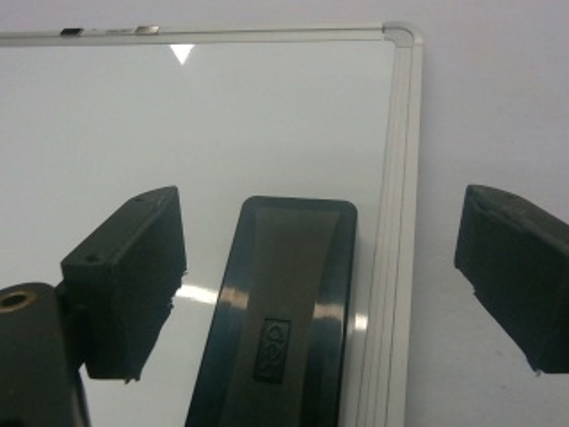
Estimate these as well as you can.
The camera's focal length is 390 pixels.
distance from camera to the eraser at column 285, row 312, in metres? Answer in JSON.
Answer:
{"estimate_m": 0.14}
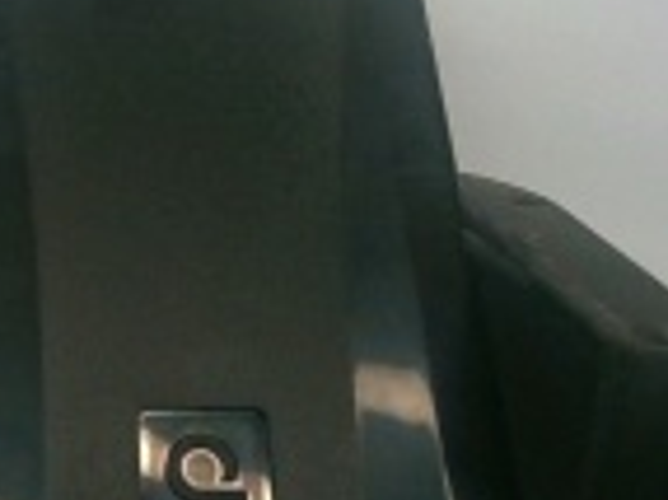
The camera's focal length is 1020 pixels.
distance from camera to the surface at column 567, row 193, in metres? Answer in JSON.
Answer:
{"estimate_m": 0.14}
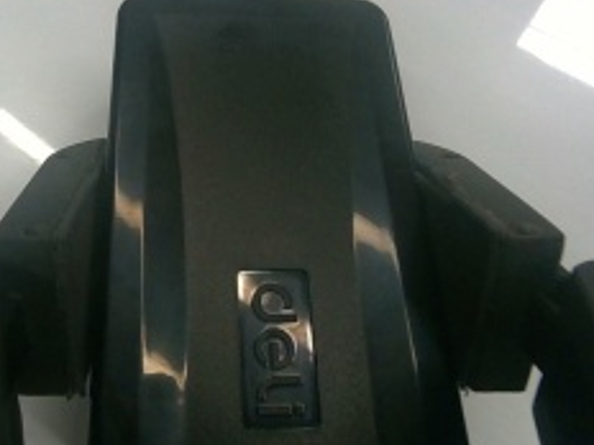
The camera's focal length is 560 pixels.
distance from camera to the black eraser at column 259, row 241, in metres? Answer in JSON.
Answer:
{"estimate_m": 0.08}
